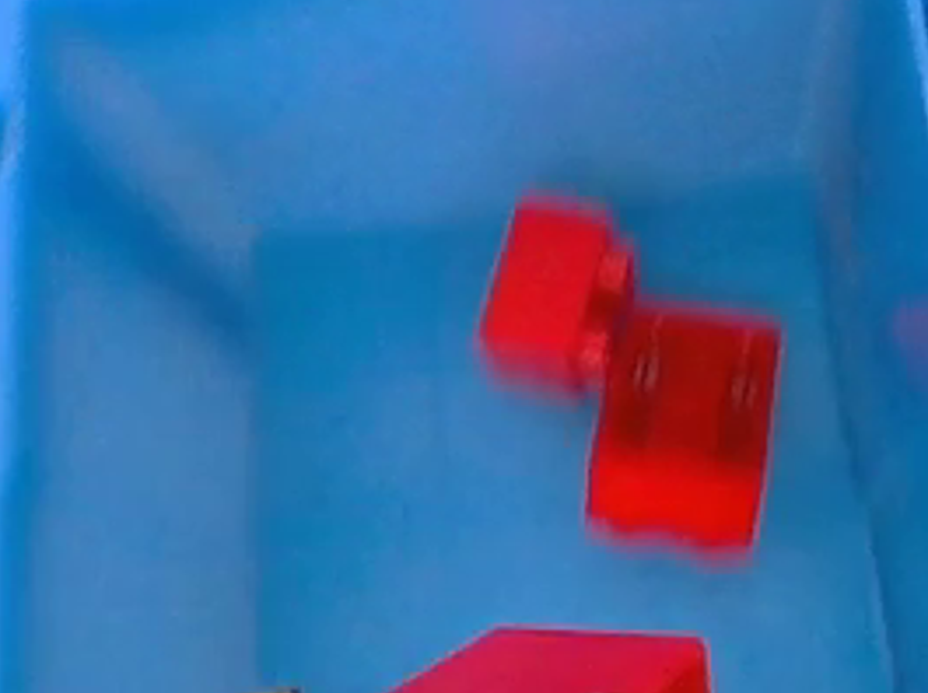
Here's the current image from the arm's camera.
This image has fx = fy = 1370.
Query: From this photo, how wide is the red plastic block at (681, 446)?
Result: around 32 millimeters
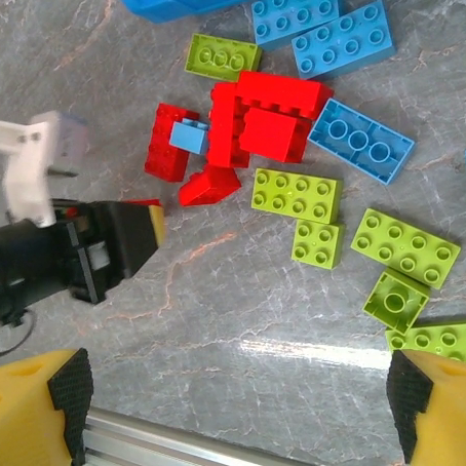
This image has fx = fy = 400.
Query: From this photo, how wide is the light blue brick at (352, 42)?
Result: around 35 millimeters
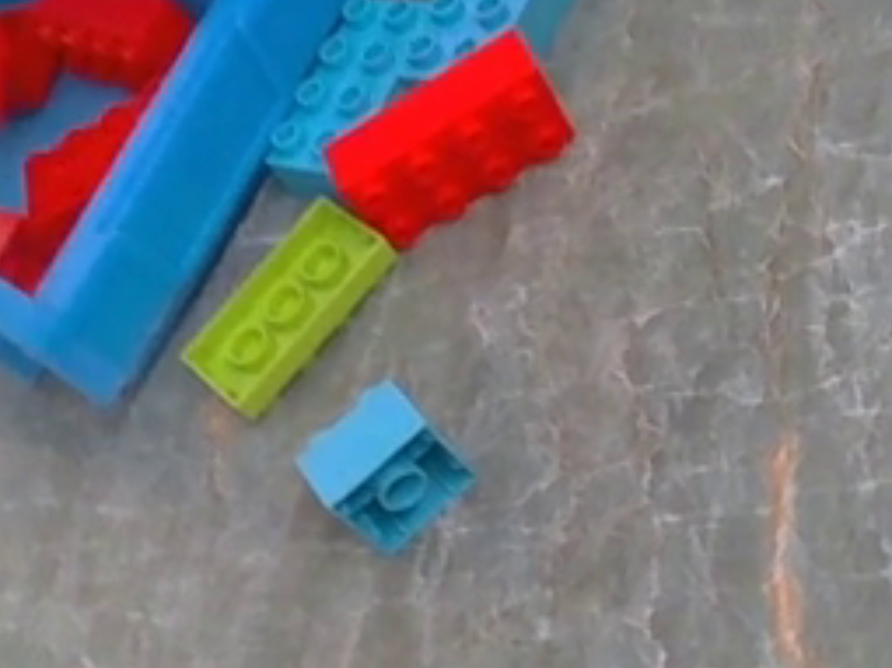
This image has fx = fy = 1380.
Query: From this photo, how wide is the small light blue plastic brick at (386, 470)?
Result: around 32 millimeters
